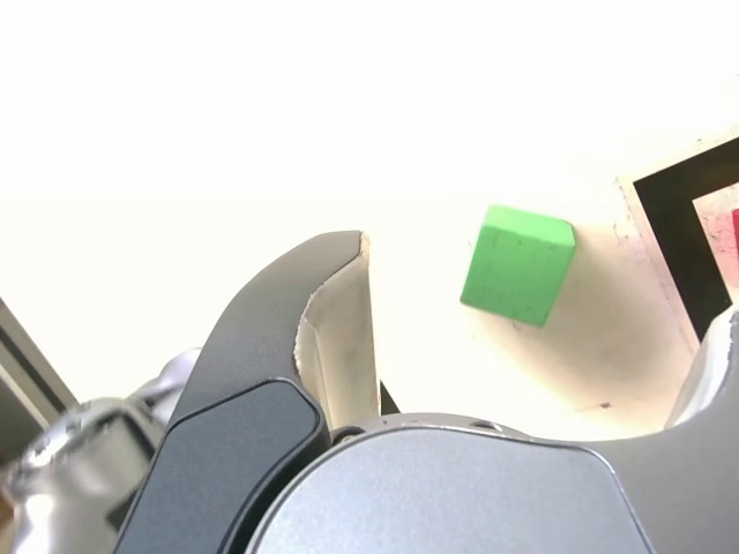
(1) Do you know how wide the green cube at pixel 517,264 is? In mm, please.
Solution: 40 millimetres.
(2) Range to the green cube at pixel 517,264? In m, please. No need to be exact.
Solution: 0.19 metres.
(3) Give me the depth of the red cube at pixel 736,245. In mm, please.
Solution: 199 millimetres.
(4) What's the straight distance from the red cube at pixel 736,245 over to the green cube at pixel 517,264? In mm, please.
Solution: 101 millimetres.
